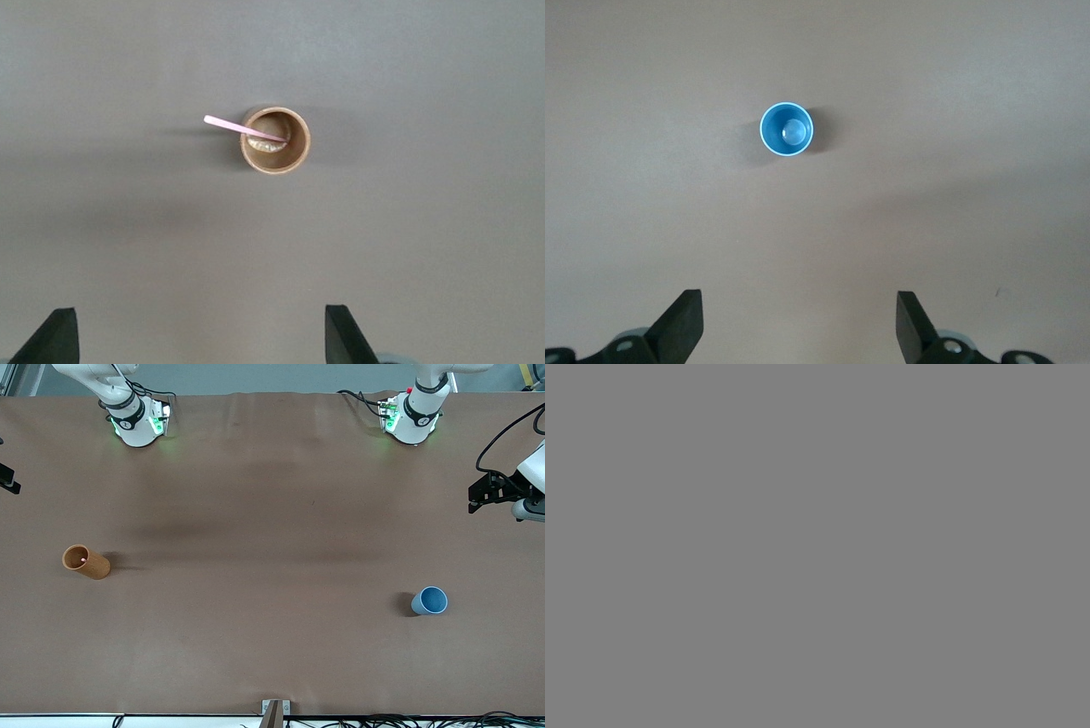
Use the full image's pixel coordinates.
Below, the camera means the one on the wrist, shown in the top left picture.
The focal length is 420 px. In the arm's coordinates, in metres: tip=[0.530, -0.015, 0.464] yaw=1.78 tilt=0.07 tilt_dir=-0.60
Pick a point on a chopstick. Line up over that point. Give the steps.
Chopstick: at (244, 128)
Going straight down, the gripper lands at: (234, 149)
Error right in the image ≈ 0.015 m
Error up in the image ≈ 0.043 m
Image right, in the arm's axes = (cos(yaw), sin(yaw)) = (cos(1.78), sin(1.78)) = (-0.208, 0.978)
Image up, in the arm's axes = (-sin(yaw), cos(yaw)) = (-0.978, -0.208)
Move = error right × image right + error up × image up = 0.015 × (-0.208, 0.978) + 0.043 × (-0.978, -0.208) = (-0.045, 0.006) m
Goal = tip + move = (0.530, -0.015) + (-0.045, 0.006) = (0.485, -0.009) m
Length of the move = √((-0.045)² + 0.006²) = 0.045 m
Lined up before moving (within 0.02 m)? 0.045 ≥ 0.02, so no
